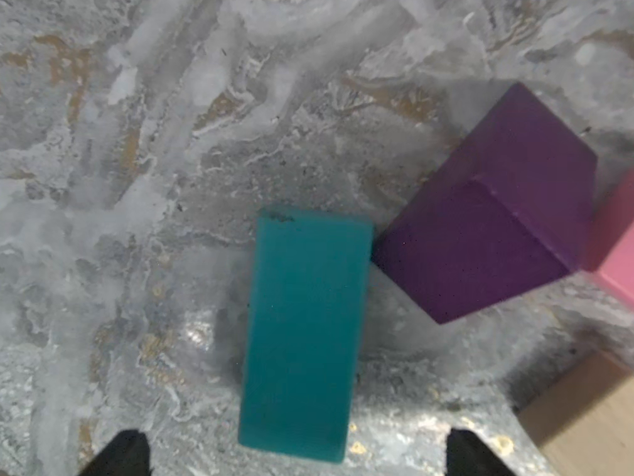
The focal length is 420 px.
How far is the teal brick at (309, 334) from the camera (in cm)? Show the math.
Actual size ≈ 2.9 cm
Opposite edges: (247, 327), (359, 341)
Apparent size = √((359 − 247)² + (341 − 327)²) = 113 px
Distance from the camera = focal length × actual size / apparent size = 420 × 2.9 / 113 = 10.8 cm
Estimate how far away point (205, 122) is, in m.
0.120
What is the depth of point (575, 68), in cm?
10.9
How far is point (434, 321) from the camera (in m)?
0.120
